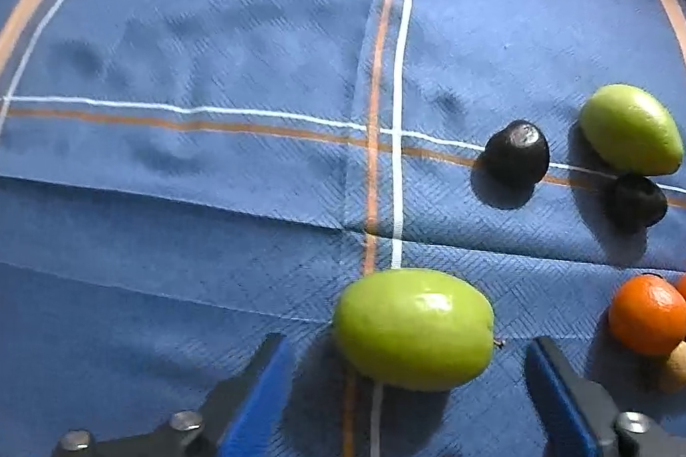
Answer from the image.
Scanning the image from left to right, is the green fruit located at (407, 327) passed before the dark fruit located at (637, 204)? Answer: yes
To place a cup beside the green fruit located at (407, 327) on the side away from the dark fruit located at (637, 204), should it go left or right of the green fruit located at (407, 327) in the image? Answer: left
